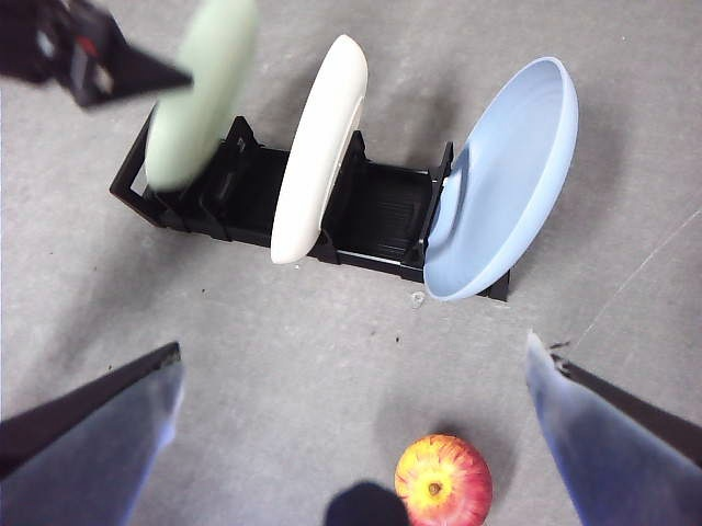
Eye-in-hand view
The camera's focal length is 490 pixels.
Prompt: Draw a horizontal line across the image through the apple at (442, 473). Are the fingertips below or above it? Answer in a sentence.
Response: In the image, the fingertips are above the apple at (442, 473).

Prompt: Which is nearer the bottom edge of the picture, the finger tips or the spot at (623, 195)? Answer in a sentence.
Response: The finger tips are closer to the bottom edge than the spot at (623, 195).

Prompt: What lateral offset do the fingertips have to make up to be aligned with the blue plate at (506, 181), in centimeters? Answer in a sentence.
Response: To be in line with the blue plate at (506, 181), the fingertips should slide 12.2 centimeters to the right.

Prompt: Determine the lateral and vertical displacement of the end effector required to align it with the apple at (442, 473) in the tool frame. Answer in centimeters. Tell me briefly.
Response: Shift 5.9 centimeters to the right and 19.4 centimeters down.

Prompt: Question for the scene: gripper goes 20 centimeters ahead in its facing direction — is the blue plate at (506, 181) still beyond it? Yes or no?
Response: yes

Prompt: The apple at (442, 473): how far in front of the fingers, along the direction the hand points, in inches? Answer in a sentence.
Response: The axial distance from the jaws to the apple at (442, 473) is 6.1 inches.

